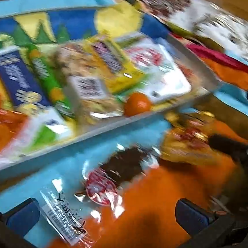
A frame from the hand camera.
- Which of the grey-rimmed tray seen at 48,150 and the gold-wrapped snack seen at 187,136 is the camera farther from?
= gold-wrapped snack
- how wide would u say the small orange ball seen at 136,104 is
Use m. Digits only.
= 0.030
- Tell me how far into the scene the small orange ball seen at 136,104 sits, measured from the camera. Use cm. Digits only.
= 21.8
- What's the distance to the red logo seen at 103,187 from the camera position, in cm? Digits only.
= 18.7
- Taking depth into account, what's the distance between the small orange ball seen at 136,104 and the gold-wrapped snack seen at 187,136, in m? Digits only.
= 0.064
